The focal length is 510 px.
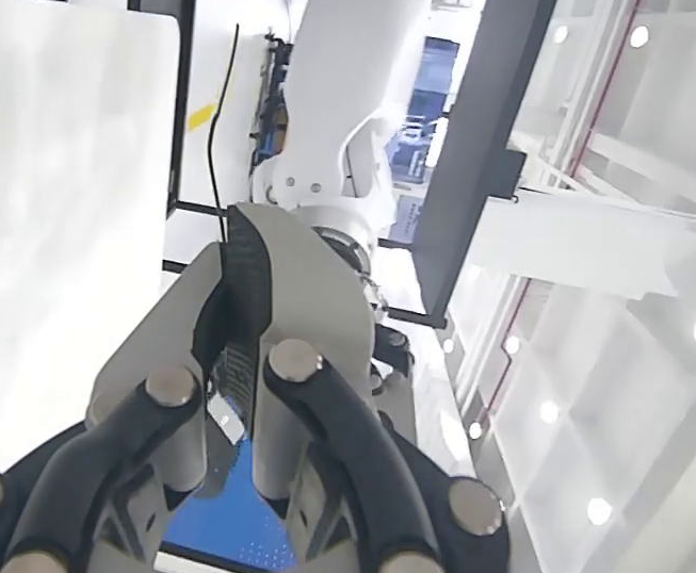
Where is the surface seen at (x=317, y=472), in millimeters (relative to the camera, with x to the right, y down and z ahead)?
(-5, 26, 75)

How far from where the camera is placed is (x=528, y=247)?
102.37 inches

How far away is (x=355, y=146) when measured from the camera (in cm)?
34.5

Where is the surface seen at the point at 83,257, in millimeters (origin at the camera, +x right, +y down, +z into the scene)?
(-213, -16, 379)

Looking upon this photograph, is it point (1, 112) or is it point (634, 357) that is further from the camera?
point (634, 357)

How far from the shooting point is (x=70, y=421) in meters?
0.432

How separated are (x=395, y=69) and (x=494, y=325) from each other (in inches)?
149.38

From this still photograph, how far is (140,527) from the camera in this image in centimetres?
7.4

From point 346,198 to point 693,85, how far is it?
3383mm

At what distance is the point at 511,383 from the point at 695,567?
4.983 ft

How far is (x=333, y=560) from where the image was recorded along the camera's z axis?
0.209ft

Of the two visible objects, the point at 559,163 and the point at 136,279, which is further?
the point at 559,163

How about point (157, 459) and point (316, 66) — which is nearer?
point (157, 459)

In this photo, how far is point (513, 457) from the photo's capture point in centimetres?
407.9

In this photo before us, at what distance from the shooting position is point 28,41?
236mm

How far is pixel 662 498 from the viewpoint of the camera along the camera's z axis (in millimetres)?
2857

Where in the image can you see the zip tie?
(213, 138)

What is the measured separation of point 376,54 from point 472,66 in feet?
2.593
